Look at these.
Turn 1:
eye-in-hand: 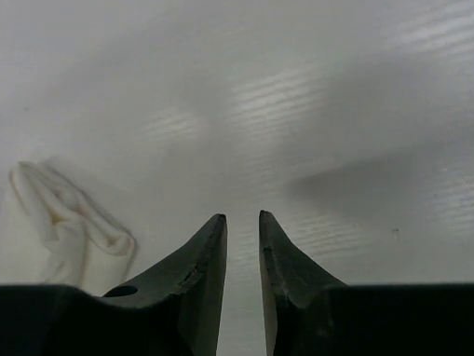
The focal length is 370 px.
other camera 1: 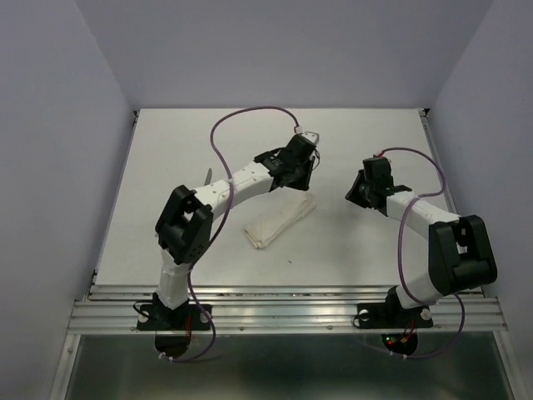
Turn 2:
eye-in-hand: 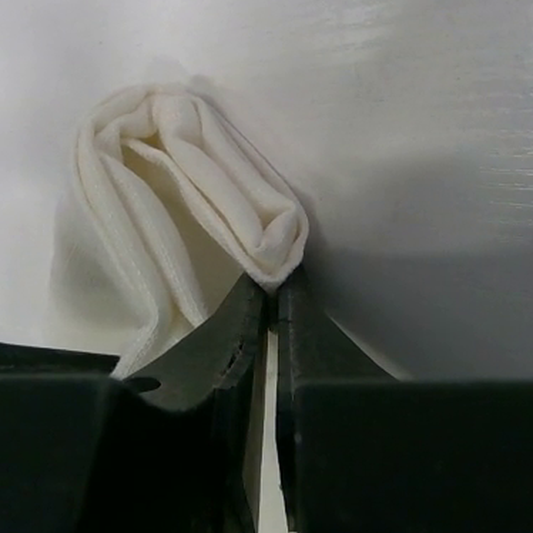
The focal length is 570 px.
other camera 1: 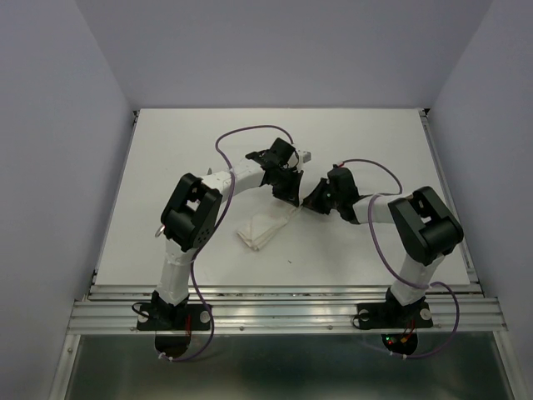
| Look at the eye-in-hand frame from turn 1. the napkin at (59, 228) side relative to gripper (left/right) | left |
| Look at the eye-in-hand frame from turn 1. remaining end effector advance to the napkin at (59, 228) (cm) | 5.3 |
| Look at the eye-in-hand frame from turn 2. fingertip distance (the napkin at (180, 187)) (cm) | 3.4 |
